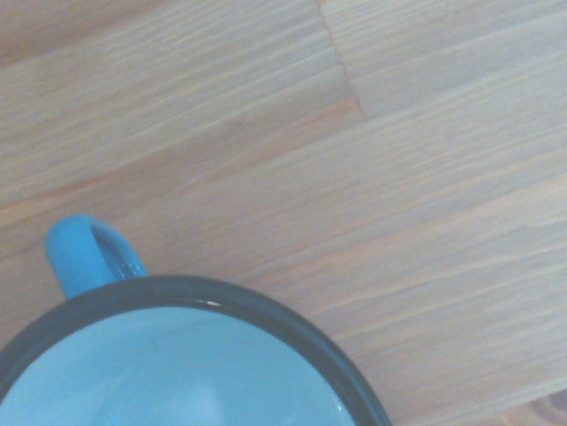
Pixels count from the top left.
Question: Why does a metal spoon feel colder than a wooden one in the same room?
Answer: Metal conducts heat away from your hand faster than wood does.

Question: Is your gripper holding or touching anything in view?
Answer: No, nothing that can be seen

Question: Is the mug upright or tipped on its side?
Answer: Upright

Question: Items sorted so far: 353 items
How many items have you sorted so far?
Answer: 353 items

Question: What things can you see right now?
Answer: A blue mug and a wooden surface

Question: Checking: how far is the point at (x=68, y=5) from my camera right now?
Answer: 23.8 cm.

